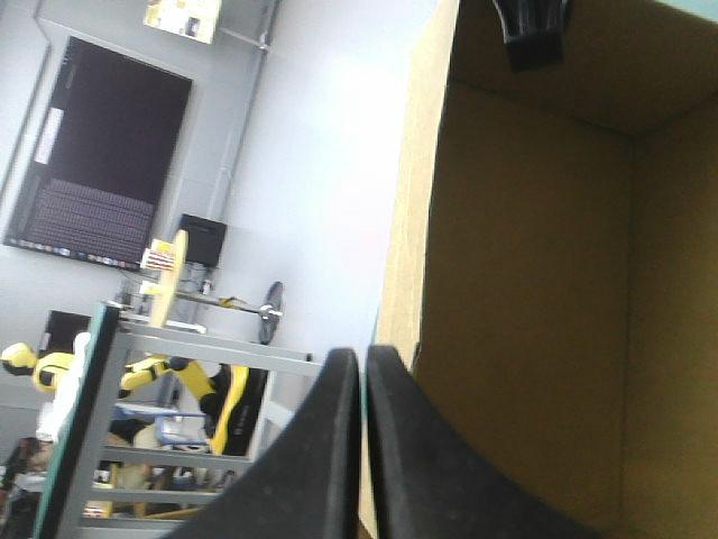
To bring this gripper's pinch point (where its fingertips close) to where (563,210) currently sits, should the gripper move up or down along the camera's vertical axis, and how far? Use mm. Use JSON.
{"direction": "up", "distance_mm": 52}

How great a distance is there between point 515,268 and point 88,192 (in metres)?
5.135

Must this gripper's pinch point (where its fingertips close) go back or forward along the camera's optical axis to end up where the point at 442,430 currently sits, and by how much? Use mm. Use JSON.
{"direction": "back", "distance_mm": 37}

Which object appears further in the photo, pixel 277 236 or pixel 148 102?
pixel 148 102

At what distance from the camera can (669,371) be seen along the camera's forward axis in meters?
0.340

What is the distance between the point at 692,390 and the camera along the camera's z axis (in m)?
0.324

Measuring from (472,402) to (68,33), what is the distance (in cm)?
561.1

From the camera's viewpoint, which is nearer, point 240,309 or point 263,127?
point 240,309

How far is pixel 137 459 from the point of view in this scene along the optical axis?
8.425 ft

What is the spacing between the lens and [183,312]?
5096mm

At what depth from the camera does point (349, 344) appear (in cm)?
255.6

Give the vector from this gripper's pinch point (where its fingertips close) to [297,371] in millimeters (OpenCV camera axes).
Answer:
(-203, 427, 1850)

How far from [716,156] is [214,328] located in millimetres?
4484

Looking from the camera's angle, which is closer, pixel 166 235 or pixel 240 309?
pixel 240 309

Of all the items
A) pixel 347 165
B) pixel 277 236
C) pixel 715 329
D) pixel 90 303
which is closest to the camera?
pixel 715 329

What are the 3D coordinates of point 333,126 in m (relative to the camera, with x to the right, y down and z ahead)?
(-0.133, -0.740, 3.545)

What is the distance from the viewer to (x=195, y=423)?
3.769 metres

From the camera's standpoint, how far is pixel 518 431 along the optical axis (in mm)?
337

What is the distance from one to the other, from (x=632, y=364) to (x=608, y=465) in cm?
6.6

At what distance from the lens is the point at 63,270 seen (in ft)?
15.471

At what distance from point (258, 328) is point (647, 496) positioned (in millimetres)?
3410

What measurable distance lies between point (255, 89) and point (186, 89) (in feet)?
2.266

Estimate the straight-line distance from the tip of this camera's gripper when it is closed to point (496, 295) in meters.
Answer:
0.240

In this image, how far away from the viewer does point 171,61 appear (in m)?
5.255

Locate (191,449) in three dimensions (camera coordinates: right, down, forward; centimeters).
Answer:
(-105.6, 134.6, 361.8)

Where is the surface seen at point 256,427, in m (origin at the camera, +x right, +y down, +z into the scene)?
(-0.528, 0.998, 2.998)

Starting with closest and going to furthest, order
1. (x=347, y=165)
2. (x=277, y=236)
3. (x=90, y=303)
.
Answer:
(x=347, y=165), (x=277, y=236), (x=90, y=303)
